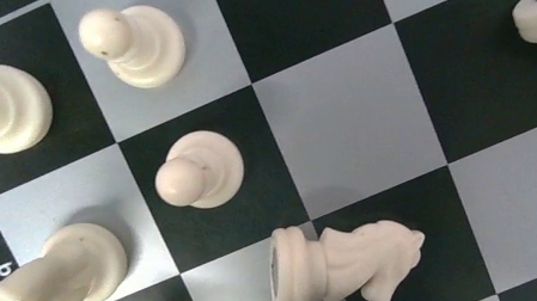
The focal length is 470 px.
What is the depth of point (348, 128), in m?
0.098
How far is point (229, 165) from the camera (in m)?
0.094
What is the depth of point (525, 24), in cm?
8.5
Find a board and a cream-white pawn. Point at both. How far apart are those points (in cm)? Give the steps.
Board: pixel (361, 61), depth ≈ 9.6 cm
Cream-white pawn: pixel (140, 42), depth ≈ 8.2 cm
Gap across the image ≈ 4.0 cm
Depth gap = 9.6 - 8.2 = 1.4 cm
Straight-line distance = √(gap across the image² + depth gap²) = √(4.0² + 1.4²) = 4.2 cm
